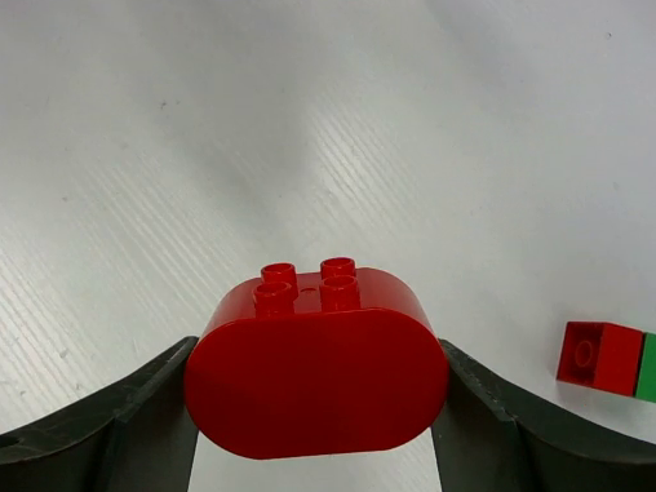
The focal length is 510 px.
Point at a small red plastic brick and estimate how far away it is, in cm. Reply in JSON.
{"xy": [599, 351], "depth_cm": 23.1}
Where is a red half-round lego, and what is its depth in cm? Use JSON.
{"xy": [322, 363], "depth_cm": 11.6}
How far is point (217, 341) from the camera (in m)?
0.115
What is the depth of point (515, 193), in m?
0.266
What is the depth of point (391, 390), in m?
0.117
